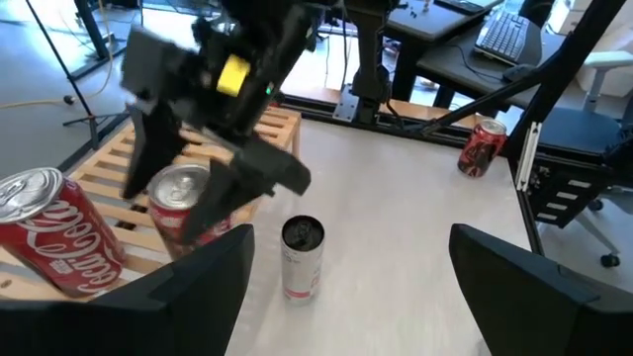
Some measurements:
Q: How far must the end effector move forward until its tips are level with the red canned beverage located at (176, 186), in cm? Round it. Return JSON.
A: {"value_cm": 14}
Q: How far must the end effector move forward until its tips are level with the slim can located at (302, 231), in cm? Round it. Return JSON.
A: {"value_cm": 26}
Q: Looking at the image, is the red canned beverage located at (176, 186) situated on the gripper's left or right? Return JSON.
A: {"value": "left"}
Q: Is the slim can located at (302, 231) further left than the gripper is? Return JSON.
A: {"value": true}
